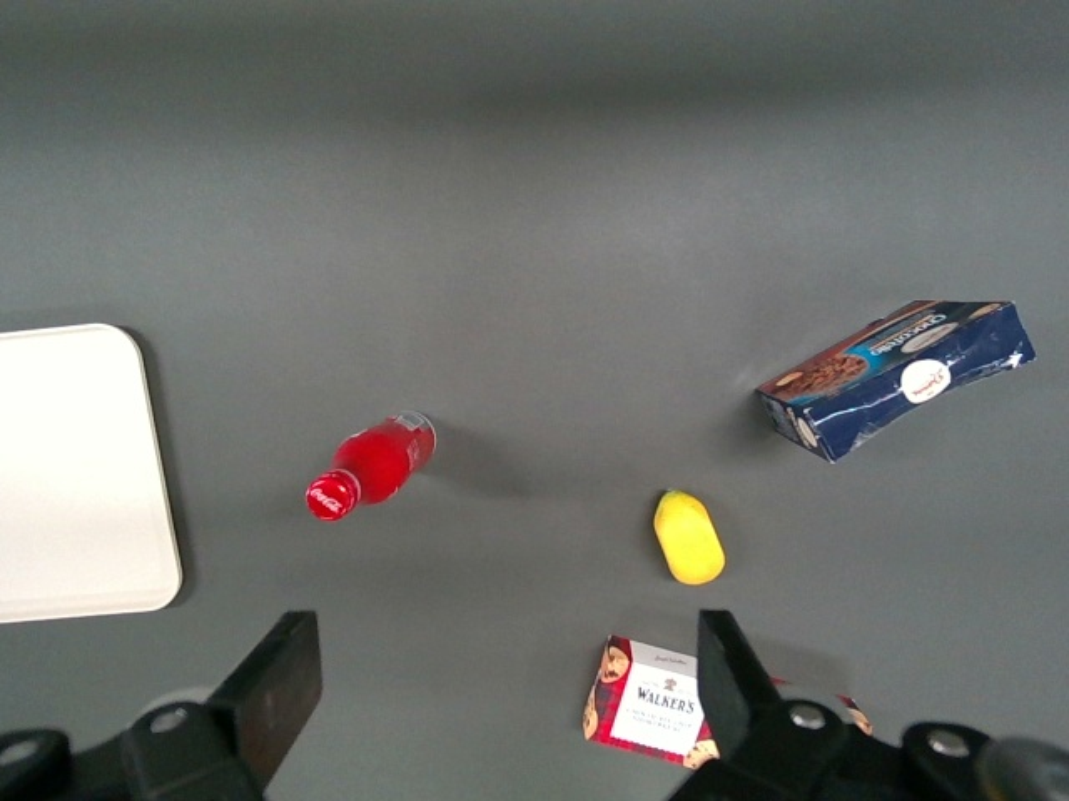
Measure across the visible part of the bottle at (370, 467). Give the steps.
Actual size ~ 5.2 cm
Endpoints: (354, 434), (385, 497)
Apparent size = sqrt((385 - 354)**2 + (497 - 434)**2) = 70 px
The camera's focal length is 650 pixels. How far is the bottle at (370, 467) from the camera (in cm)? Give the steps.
Depth = focal length * actual size / apparent size = 650 * 5.2 / 70 = 48.3 cm
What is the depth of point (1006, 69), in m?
0.514
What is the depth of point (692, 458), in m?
0.566
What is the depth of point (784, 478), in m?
0.565
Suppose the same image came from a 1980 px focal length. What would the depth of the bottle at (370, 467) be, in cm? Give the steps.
Depth = focal length * actual size / apparent size = 1980 * 5.2 / 70 = 147.1 cm
